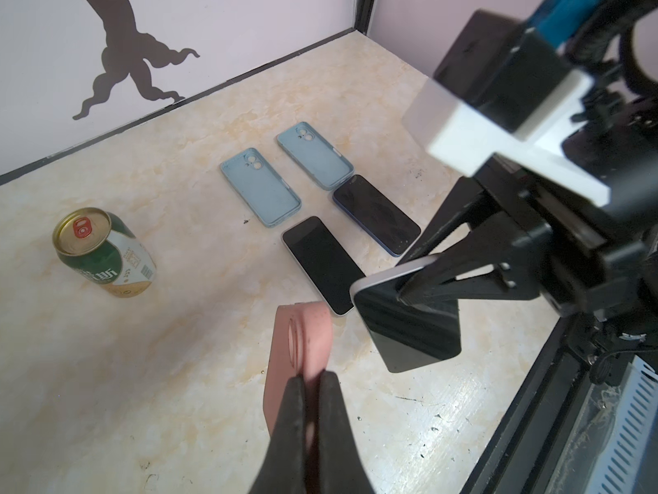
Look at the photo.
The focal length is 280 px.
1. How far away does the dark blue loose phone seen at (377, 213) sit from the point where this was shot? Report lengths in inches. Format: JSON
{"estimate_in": 18.3}
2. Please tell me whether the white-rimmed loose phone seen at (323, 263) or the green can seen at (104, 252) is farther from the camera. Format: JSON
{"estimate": "white-rimmed loose phone"}
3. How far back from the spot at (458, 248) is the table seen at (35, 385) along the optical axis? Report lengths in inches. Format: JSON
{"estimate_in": 4.8}
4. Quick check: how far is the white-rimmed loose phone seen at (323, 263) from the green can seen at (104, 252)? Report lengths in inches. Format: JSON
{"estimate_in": 10.5}
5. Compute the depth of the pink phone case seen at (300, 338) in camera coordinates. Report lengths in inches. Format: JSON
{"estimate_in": 3.9}
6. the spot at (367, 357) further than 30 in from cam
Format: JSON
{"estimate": false}
